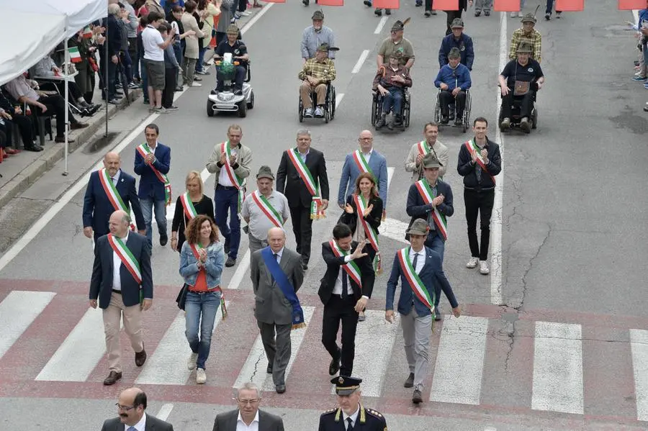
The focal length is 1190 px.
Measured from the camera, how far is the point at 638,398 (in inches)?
494

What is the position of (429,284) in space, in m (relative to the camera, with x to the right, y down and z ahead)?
(1.09, 0.72, 12.33)

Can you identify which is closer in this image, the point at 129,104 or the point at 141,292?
the point at 141,292

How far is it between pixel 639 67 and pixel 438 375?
15.1m

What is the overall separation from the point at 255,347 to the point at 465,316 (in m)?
2.73

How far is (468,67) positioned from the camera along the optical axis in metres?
22.7

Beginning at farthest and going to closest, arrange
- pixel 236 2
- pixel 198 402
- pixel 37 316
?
1. pixel 236 2
2. pixel 37 316
3. pixel 198 402

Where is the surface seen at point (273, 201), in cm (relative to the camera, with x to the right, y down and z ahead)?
(-61, -17, 1435)

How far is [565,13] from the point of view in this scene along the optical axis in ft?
105

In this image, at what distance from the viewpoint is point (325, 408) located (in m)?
12.3

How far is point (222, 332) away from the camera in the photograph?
1418cm

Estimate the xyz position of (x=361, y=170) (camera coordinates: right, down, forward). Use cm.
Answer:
(49, -59, 1536)

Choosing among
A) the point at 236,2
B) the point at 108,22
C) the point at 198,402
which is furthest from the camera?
the point at 236,2

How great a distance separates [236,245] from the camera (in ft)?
52.9

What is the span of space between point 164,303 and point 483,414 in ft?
15.4

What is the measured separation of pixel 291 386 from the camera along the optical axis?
504 inches

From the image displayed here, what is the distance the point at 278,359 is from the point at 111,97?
12556 mm

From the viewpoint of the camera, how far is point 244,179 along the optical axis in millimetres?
16109

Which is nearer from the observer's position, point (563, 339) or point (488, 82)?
point (563, 339)

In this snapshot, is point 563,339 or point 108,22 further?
point 108,22

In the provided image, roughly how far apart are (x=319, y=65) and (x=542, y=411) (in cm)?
1134

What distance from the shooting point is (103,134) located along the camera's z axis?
22.1 m

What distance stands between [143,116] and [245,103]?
79.6 inches
